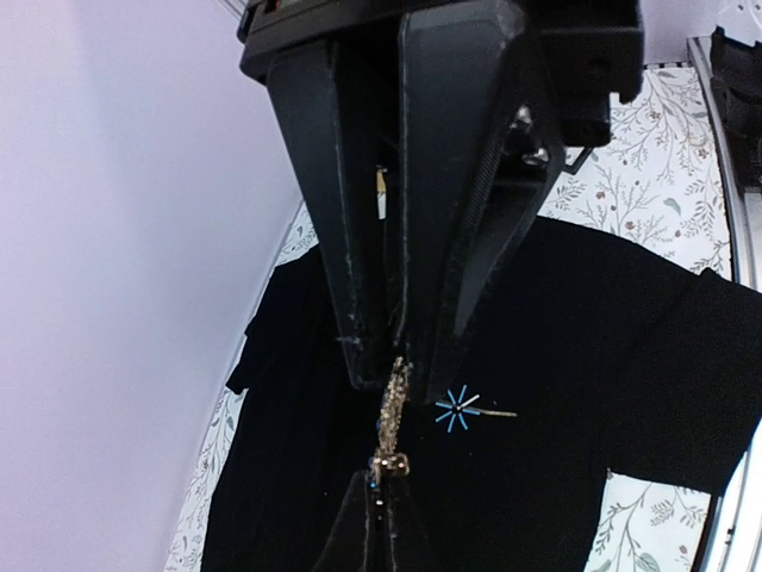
Is the light-blue asterisk @ (x=458, y=408) leftward or rightward of the gripper?

right

What's the along-axis gap between the gripper tips and the light-blue asterisk @ (x=458, y=408) in mm? Just the number.

252

